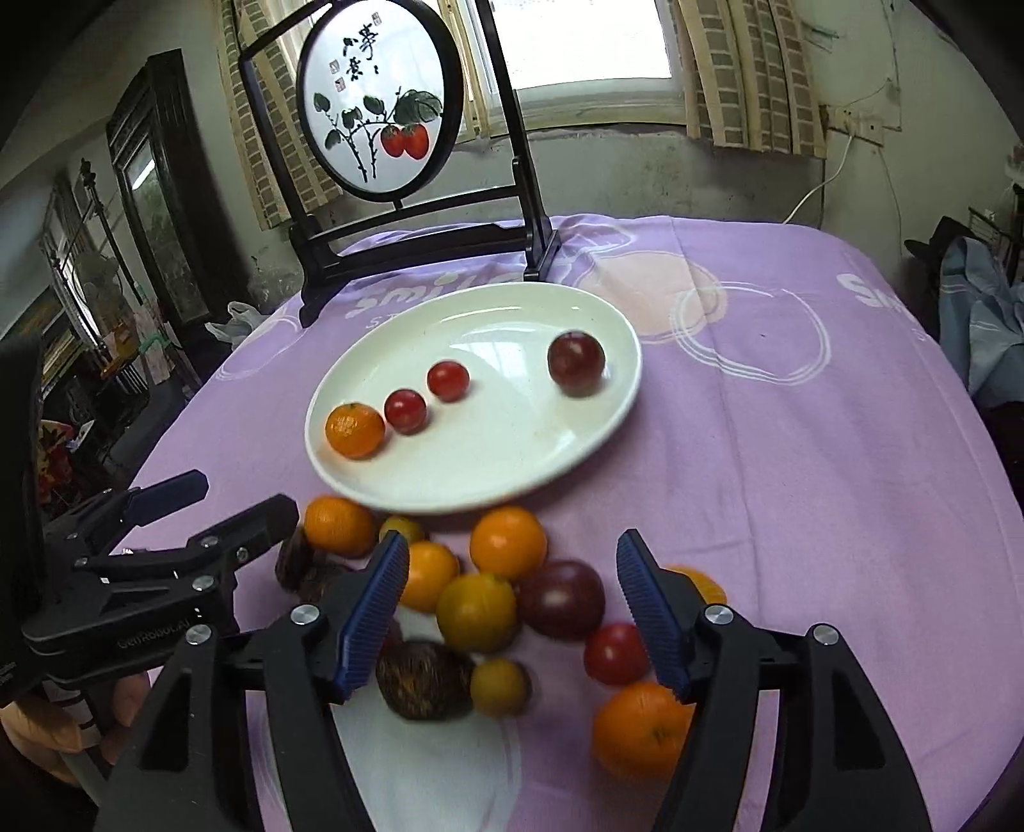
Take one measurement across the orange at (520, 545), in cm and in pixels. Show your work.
Actual span ≈ 3.7 cm
Edges: (473, 530), (546, 554)
Span in the image = √((546 − 473)² + (554 − 530)²) = 77 px
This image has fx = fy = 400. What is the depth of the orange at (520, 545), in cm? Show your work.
Distance from the camera = focal length × actual span ÷ span in the image = 400 × 3.7 ÷ 77 = 19.2 cm
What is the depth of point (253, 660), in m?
0.062
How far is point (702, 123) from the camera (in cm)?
57.8
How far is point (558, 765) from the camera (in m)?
0.127
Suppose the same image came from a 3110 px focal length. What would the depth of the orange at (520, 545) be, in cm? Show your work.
Distance from the camera = focal length × actual span ÷ span in the image = 3110 × 3.7 ÷ 77 = 149.4 cm
